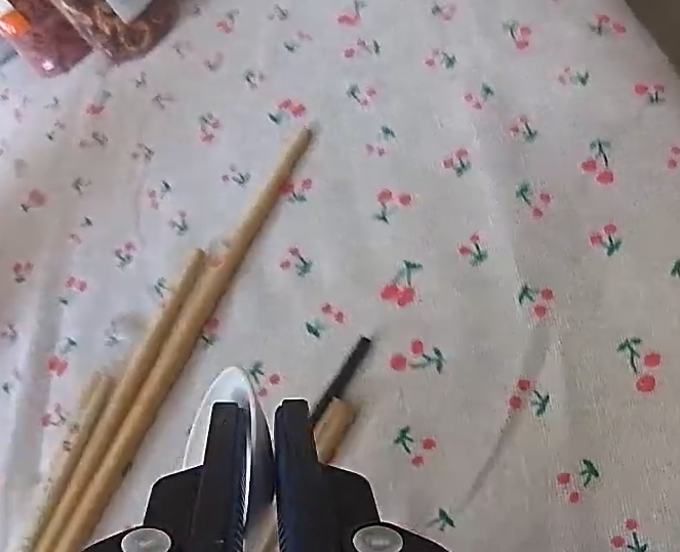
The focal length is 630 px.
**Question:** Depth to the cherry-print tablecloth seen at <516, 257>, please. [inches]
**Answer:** Looks like 8.3 inches.

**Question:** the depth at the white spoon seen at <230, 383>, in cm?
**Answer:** Close to 21.6 centimetres.

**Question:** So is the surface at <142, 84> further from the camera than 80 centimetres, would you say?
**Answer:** no

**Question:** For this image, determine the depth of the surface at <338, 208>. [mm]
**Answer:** It's 246 millimetres away.

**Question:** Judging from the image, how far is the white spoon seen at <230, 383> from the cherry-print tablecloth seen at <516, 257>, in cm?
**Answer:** 10.8 centimetres or so.

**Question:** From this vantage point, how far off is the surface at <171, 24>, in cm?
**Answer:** The depth is 34.4 centimetres.

